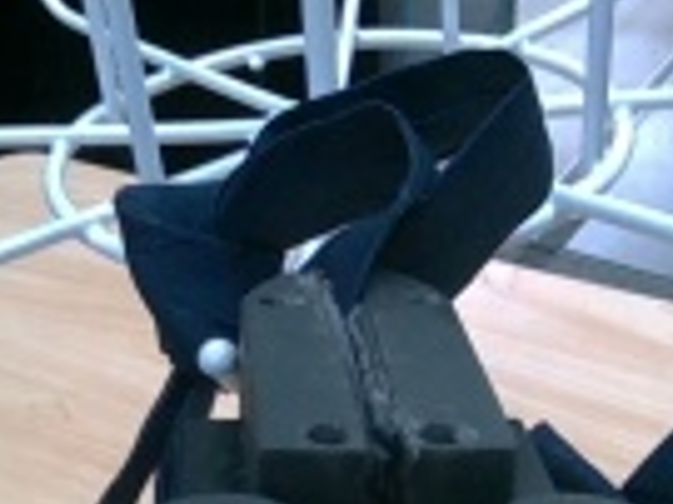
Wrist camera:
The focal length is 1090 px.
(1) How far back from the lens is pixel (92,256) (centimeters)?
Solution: 55.6cm or so.
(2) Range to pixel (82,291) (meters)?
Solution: 0.528m.
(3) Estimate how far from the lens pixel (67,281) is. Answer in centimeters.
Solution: Around 53.5cm.
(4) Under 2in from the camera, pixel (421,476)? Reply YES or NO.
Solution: NO
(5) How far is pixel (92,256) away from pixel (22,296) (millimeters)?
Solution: I get 46mm.
